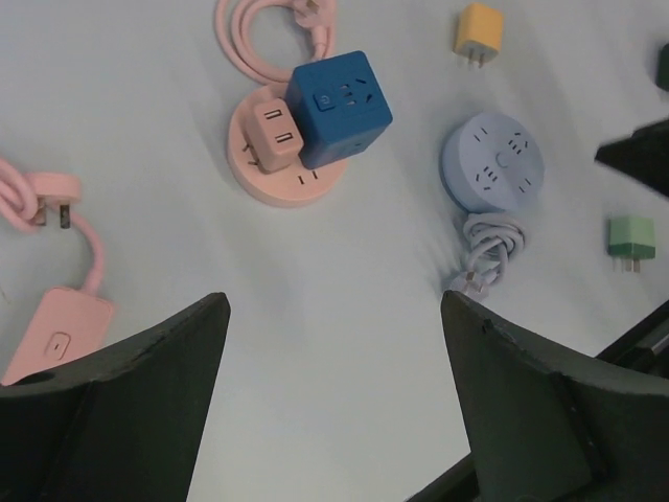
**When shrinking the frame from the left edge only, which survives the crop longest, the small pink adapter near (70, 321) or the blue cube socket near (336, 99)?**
the blue cube socket

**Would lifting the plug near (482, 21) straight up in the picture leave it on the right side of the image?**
yes

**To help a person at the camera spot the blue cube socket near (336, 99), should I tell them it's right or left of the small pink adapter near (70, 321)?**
right

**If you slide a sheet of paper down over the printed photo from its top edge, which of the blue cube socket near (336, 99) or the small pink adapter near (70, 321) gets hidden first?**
the blue cube socket

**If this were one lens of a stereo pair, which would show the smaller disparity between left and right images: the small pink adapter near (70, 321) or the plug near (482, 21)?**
the plug

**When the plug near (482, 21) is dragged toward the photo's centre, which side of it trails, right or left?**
right

